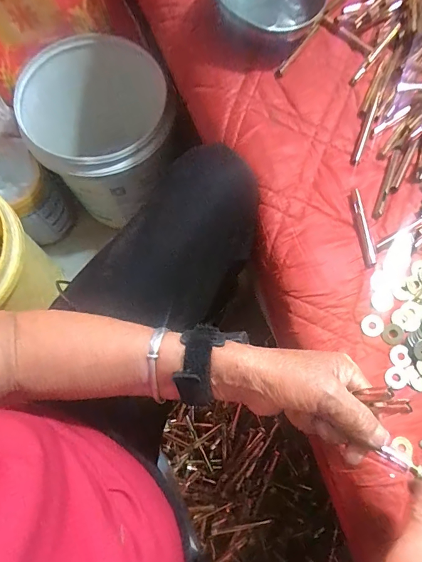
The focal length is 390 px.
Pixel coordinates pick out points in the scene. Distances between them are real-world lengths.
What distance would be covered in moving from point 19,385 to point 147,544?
6.65 inches

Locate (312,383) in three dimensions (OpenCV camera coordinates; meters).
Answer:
(0.074, 0.074, 0.271)

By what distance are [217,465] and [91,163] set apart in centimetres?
56.2

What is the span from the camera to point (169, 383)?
31.0 centimetres

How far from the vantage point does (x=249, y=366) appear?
0.950ft

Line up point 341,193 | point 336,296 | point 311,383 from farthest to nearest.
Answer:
1. point 341,193
2. point 336,296
3. point 311,383

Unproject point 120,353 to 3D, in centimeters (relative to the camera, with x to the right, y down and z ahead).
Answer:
(-7.1, 5.9, 31.0)

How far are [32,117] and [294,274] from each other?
0.711 metres

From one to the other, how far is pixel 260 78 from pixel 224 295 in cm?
27.0

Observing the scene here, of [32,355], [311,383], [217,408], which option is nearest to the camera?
[311,383]

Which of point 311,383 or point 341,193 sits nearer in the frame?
point 311,383

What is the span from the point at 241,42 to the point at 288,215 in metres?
0.214

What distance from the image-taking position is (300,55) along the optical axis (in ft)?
1.695

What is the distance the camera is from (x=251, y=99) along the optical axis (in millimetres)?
492

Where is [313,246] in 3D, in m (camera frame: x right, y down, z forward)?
(0.112, -0.036, 0.425)

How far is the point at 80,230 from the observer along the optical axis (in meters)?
0.954

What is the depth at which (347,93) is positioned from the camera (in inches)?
19.72

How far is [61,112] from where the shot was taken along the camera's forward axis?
894mm

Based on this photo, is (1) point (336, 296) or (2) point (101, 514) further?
(1) point (336, 296)

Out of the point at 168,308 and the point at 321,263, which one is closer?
the point at 321,263

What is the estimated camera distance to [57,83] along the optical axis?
2.787 ft

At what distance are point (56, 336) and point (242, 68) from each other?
392mm

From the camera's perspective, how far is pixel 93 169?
2.372 ft
